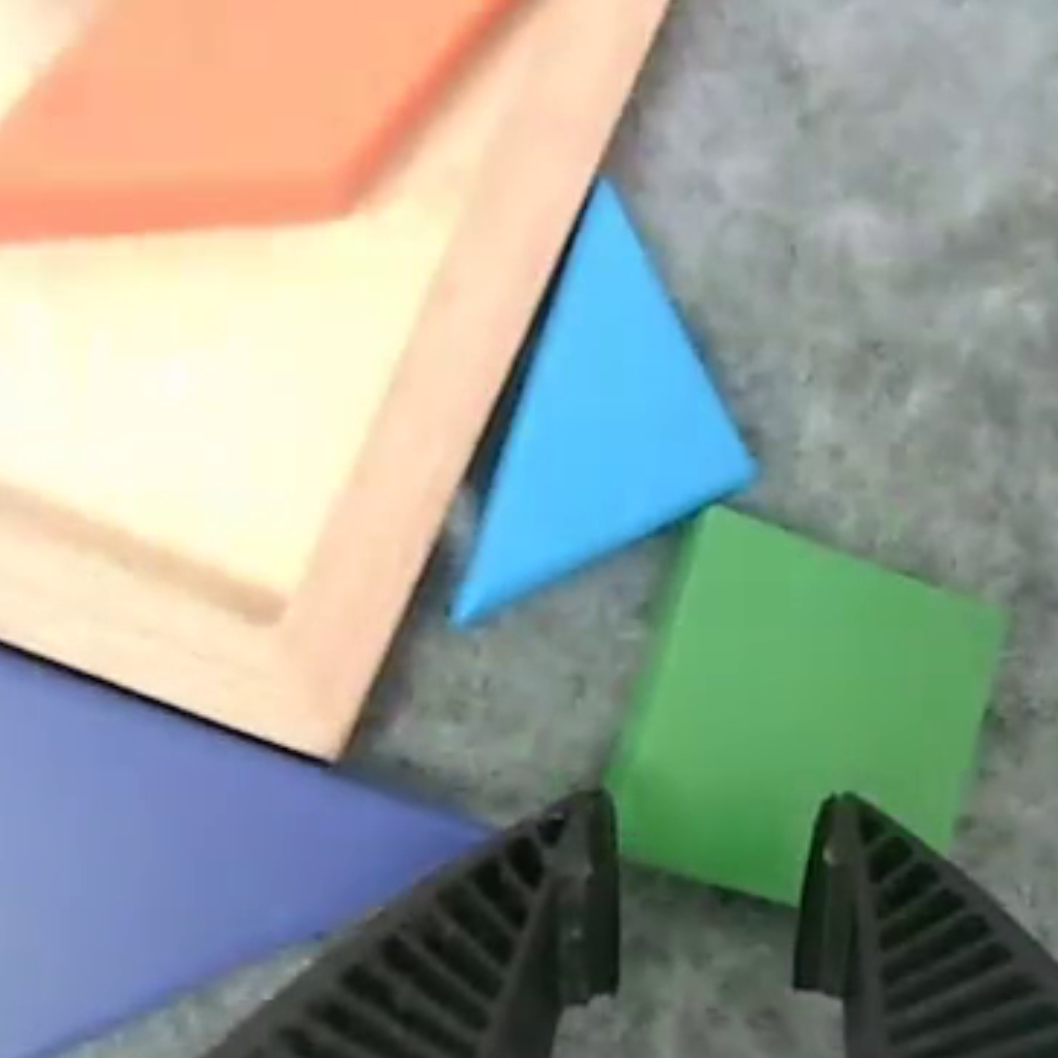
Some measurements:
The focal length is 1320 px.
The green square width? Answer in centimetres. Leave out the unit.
3.5
